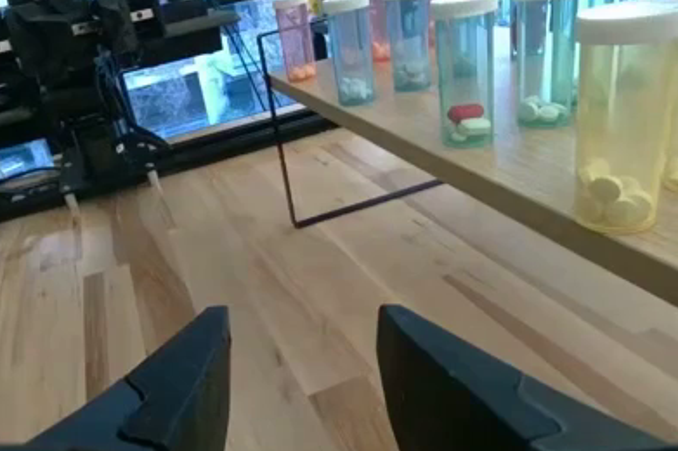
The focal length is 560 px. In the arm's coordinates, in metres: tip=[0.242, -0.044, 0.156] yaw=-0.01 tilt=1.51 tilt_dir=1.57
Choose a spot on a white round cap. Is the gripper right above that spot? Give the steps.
White round cap: pixel (651, 21)
Where the gripper would land: below the picture
Error right in the picture: about 0.094 m
Error up in the picture: about 0.055 m
Picture right, in the arm's axes = (cos(yaw), sin(yaw)) = (cos(-0.01), sin(-0.01)) = (1.000, -0.010)
Picture up, in the arm's axes = (-sin(yaw), cos(yaw)) = (0.010, 1.000)
Move = error right * picture right + error up * picture up = 0.094 * (1.000, -0.010) + 0.055 * (0.010, 1.000) = (0.095, 0.054) m
New position = tip + move = (0.242, -0.044) + (0.095, 0.054) = (0.337, 0.010) m
Distance to move = sqrt(0.095^2 + 0.054^2) = 0.109 m
Lined up (within 0.02 m)? 0.109 >= 0.02, so no
